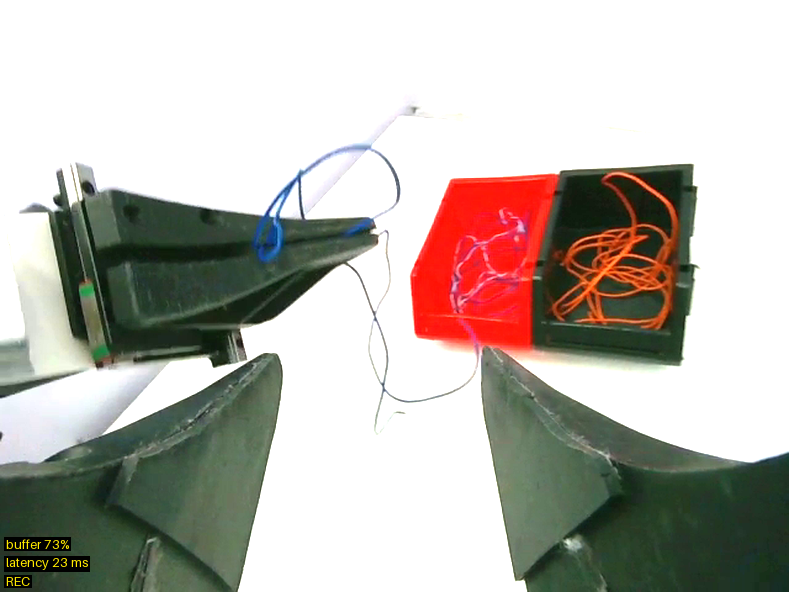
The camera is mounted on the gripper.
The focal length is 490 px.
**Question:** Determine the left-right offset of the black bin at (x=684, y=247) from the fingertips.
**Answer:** 9.2 inches right

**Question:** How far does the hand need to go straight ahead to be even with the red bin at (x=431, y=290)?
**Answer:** About 9.8 inches

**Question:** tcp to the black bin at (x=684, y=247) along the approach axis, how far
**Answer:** About 7.7 inches

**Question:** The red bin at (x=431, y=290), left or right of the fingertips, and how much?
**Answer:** 1.7 inches right

